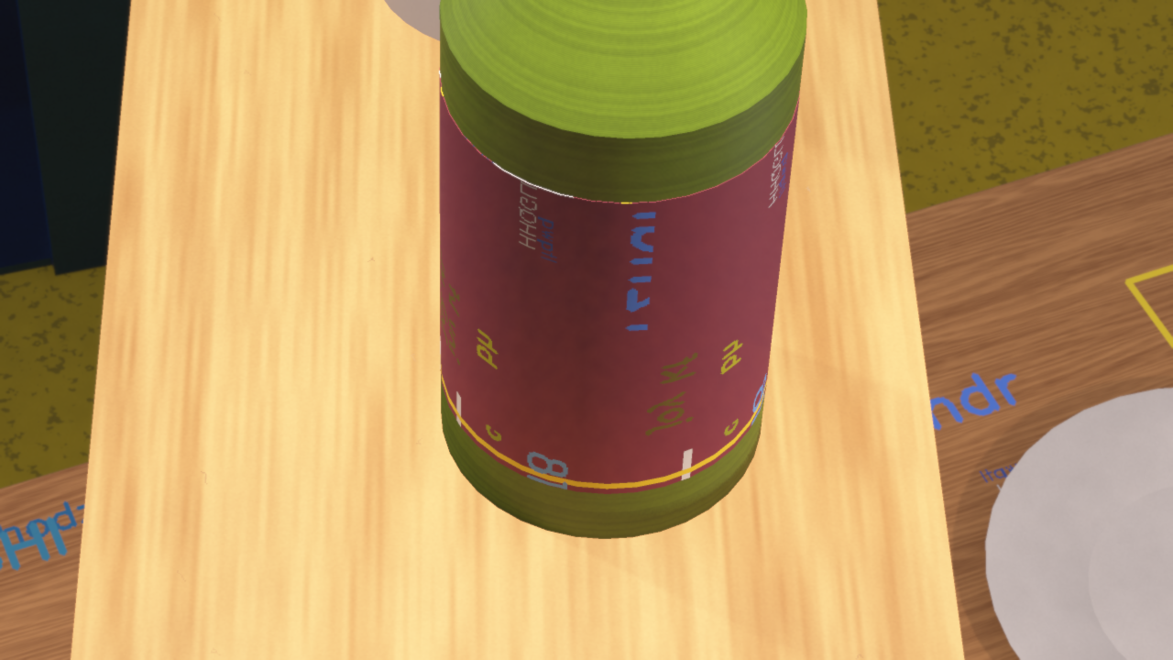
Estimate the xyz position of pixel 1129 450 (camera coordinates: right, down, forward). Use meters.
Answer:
(0.225, 0.050, 1.326)

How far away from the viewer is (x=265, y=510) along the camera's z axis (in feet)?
2.169

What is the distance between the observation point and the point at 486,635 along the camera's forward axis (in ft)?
2.106

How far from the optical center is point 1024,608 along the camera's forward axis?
1.268 metres

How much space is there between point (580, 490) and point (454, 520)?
0.098 ft

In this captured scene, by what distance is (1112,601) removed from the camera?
1.282 m

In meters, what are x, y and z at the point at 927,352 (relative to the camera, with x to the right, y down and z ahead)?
(0.146, 0.010, 1.372)

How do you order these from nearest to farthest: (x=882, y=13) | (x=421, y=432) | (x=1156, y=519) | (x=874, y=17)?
(x=421, y=432), (x=874, y=17), (x=1156, y=519), (x=882, y=13)

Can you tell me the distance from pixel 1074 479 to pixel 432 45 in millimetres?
621

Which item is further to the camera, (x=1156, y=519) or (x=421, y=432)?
(x=1156, y=519)

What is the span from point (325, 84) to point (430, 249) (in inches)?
2.27

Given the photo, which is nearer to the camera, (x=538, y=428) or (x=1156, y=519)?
(x=538, y=428)

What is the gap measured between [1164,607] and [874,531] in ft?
2.119

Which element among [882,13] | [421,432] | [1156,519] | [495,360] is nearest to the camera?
[495,360]

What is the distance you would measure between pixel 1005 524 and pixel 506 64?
752 millimetres

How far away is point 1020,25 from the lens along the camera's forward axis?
9.395ft

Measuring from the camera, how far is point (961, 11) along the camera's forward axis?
9.426ft

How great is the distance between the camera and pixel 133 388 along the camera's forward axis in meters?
0.682

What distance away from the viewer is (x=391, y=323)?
0.696m

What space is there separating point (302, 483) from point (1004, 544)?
66.4 centimetres

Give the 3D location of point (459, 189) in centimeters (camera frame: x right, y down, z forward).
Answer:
(-2.4, -2.7, 60.7)

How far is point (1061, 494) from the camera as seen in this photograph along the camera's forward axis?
1.309 metres

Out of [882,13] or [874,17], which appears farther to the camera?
[882,13]
